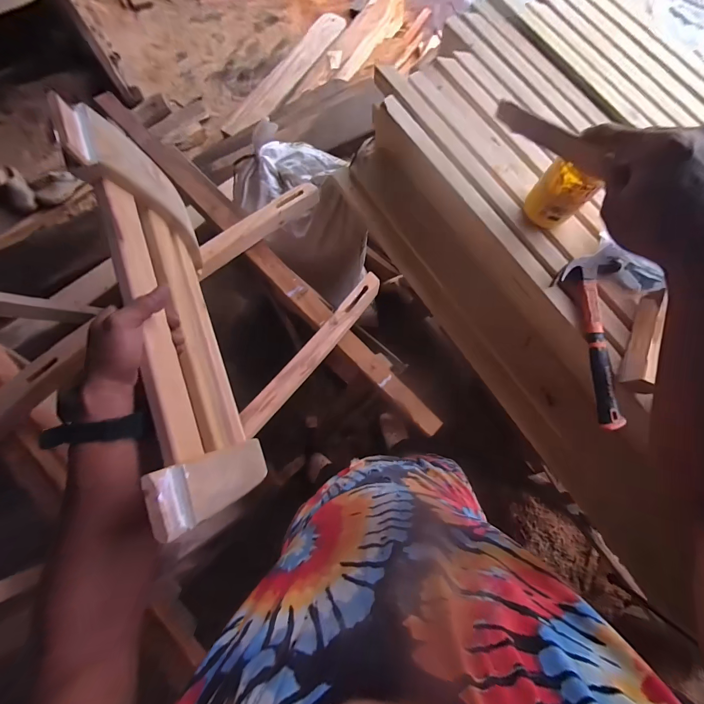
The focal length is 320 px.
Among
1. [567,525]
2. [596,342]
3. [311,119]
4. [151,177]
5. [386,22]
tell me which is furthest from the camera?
[386,22]

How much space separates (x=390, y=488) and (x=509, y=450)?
1.023 metres

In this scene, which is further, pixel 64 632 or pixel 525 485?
pixel 525 485

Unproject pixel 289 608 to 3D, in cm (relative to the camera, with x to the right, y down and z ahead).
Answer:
(-5.9, 24.2, 29.7)

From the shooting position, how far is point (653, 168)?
0.245 meters

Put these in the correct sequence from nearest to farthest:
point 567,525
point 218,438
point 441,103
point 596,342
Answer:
point 218,438, point 596,342, point 441,103, point 567,525

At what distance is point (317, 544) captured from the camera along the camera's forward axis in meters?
0.377

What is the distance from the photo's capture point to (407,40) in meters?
1.950

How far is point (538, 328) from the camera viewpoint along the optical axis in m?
0.677

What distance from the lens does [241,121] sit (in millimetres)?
1721

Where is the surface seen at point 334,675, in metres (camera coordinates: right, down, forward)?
(-0.012, 0.221, 0.216)

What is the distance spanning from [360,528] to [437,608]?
0.138 m

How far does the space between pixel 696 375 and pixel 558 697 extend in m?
0.268

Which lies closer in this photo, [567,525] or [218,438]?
[218,438]

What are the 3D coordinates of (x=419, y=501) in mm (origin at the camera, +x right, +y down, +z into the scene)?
(87, 195, 410)

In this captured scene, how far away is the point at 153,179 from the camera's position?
46.9 centimetres

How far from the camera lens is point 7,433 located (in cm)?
65.8

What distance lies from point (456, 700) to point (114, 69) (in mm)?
2600

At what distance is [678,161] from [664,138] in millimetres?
21

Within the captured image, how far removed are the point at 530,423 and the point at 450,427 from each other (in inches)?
24.42

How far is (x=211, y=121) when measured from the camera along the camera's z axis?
5.864ft

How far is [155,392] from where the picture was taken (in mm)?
354

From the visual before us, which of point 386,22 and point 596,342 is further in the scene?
point 386,22
